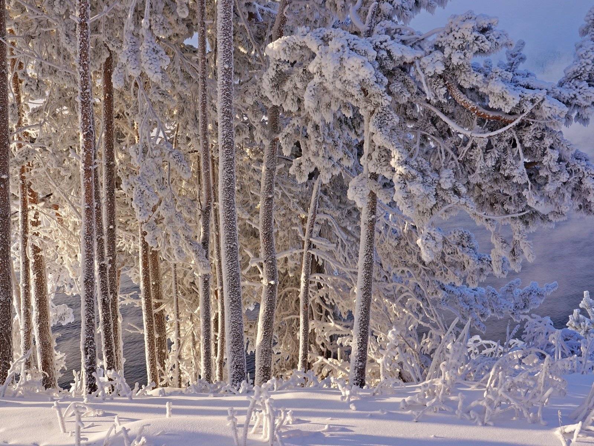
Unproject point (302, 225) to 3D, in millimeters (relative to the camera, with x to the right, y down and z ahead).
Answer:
(153, 74, 12719)

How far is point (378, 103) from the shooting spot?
663 cm

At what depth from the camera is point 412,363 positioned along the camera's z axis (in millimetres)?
9281

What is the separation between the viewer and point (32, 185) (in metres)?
12.1

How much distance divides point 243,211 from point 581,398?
8.62 meters

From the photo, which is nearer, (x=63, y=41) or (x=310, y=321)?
(x=63, y=41)

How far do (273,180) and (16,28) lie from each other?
6.79 m

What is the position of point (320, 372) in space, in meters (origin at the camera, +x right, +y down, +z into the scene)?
(0.66, 4.10, 13.14)

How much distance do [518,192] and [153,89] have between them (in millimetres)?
6620

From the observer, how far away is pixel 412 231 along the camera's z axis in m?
10.6

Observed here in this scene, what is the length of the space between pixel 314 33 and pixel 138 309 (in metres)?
31.7

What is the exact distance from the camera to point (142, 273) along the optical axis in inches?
446

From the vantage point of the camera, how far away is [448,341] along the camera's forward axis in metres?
7.87

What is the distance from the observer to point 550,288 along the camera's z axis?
11086 millimetres

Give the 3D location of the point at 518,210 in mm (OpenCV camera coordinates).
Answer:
(3428, -192, 7398)

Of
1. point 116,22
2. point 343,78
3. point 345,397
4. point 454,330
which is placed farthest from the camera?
point 454,330

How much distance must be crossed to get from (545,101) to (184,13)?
6471mm

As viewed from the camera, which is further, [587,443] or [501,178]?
[501,178]

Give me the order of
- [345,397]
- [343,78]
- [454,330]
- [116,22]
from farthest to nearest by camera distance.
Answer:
[454,330], [116,22], [343,78], [345,397]

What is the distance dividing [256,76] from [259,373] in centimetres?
571

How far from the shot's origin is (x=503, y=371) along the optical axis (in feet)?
15.3

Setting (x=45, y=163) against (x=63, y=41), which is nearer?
(x=63, y=41)

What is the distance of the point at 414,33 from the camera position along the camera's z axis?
7.05m
